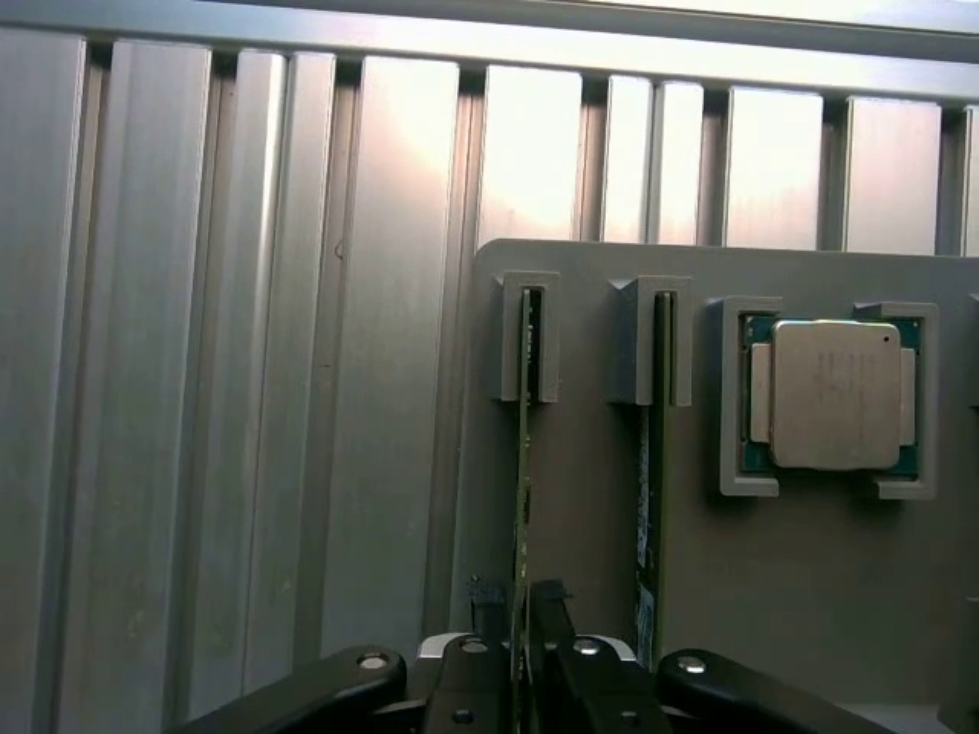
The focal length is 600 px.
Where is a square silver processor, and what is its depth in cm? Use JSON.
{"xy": [834, 367], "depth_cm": 17.2}
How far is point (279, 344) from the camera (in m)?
0.19
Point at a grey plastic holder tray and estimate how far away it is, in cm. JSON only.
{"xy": [831, 584], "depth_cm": 18.5}
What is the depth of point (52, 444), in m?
0.19
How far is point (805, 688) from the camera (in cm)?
18.4
